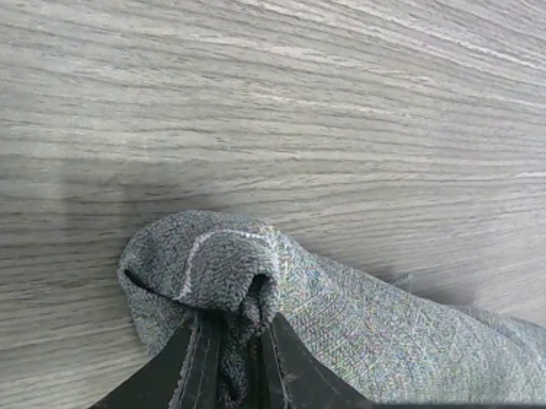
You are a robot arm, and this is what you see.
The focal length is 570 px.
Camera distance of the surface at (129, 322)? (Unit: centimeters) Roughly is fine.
15
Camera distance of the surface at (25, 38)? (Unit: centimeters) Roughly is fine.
12
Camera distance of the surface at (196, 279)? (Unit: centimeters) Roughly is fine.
13
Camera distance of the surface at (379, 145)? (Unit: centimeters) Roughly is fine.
21
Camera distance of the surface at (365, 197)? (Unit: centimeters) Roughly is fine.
21
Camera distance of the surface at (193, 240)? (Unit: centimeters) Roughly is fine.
14
